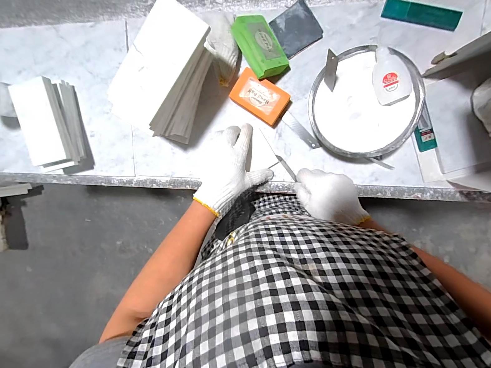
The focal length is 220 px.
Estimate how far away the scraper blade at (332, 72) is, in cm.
33.6
